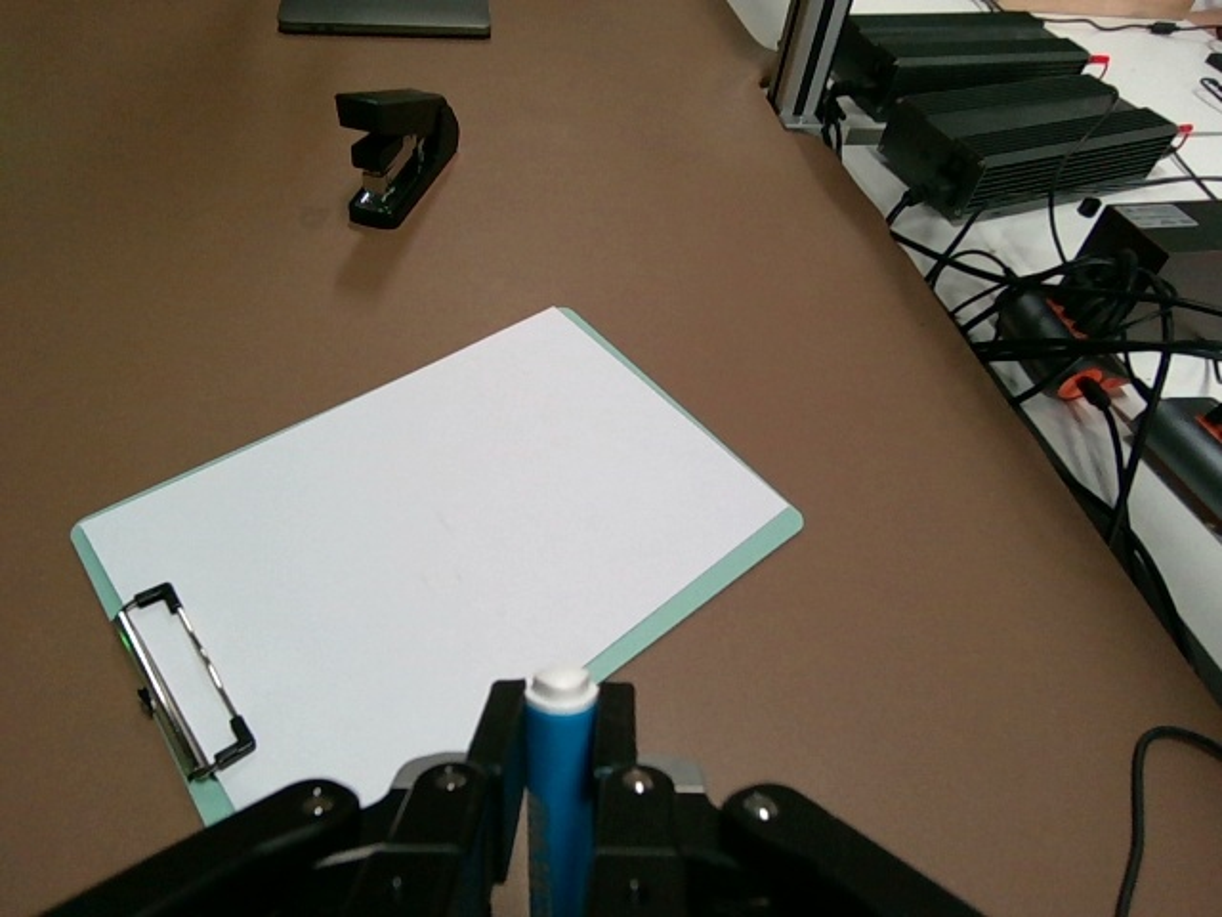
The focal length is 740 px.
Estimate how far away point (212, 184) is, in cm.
55.9
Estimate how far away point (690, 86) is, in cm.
74.3
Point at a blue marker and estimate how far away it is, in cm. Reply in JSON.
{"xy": [562, 696], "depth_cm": 14.4}
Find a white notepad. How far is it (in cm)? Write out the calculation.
Pixel: (506, 514)
Opposite edges: (216, 665), (706, 434)
Span in pixels = √((706 − 216)² + (665 − 434)²) = 542 px
Actual span ≈ 28.0 cm
Depth = focal length × actual span / span in pixels = 740 × 28.0 / 542 = 38.2 cm
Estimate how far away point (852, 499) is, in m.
0.424
